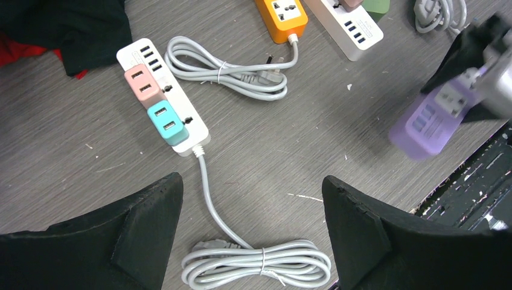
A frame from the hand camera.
### Not the length, the width: how wide is the teal plug near (168, 123)?
~1.0 inches

### What's the overall length of the teal plug near (168, 123)?
~1.9 inches

### what's the real distance the teal plug near (168, 123) to the white plastic power strip near (139, 54)
~4.9 inches

### If I'm looking through this camera, how far away is the teal plug near (168, 123)?
~10.8 inches

